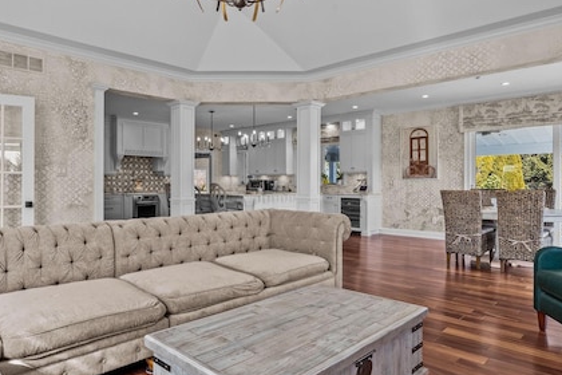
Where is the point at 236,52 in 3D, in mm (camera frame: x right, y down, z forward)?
(-639, -1848, 5134)

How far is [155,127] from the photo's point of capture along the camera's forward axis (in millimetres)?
9005

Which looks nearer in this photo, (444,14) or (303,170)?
(444,14)

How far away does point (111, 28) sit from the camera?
13.5 ft

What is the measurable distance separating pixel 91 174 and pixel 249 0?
3.33 metres

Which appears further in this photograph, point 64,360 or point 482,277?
point 482,277

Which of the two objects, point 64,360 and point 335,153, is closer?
point 64,360

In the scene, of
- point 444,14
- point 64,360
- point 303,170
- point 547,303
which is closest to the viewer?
point 64,360

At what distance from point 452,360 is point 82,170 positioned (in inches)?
164

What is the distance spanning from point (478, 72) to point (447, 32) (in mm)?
555

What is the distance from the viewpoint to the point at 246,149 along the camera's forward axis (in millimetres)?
10658

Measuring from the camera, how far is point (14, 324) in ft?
5.64

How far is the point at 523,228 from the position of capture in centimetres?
500

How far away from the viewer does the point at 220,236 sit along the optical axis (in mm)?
3451

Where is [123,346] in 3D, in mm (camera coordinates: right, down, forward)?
(-905, 905, 2091)

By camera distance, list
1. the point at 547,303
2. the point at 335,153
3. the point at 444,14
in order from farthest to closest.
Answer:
the point at 335,153 → the point at 444,14 → the point at 547,303

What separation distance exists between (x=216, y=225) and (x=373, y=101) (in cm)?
519

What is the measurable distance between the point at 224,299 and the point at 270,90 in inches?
150

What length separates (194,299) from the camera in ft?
7.85

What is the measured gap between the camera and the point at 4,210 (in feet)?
12.2

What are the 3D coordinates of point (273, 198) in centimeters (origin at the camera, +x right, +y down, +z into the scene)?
(-18, 21, 725)

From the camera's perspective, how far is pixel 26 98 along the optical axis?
3732 millimetres

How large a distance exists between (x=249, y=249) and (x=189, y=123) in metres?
2.58
